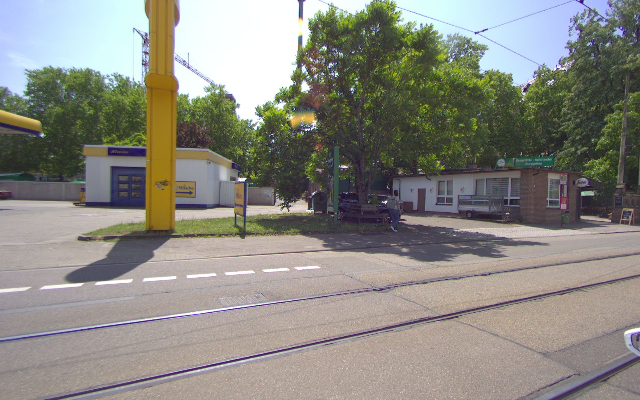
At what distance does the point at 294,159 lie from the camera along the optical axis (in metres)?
14.0

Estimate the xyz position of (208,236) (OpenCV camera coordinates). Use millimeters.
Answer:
(-3620, 1038, 10461)

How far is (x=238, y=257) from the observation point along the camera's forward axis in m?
7.49

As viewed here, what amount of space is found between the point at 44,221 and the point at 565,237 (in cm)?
2081

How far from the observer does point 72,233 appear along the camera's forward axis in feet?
32.7

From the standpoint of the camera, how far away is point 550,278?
6324 mm

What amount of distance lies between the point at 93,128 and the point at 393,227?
47.2 m

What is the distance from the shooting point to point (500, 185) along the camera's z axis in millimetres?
22518

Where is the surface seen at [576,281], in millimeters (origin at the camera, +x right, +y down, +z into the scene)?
(4730, 1418, 6108)

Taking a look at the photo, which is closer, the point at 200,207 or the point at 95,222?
the point at 95,222

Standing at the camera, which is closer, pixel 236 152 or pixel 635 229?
pixel 635 229

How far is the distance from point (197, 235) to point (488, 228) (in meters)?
13.4

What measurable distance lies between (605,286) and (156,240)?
34.1ft

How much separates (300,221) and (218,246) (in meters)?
4.96

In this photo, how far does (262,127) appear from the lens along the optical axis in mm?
16006

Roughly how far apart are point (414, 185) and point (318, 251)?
22.3m

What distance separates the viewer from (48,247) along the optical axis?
8114 millimetres

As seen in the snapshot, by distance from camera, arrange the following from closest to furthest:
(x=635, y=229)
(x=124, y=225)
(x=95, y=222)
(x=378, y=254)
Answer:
(x=378, y=254), (x=124, y=225), (x=95, y=222), (x=635, y=229)

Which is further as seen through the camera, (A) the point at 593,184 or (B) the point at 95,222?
(A) the point at 593,184

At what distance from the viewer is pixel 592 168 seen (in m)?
29.3

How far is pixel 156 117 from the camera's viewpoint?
1056cm

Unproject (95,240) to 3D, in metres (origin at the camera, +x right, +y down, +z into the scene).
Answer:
(-6.43, 1.03, 9.31)

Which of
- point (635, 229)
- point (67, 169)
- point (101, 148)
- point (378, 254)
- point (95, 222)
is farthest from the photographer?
point (67, 169)
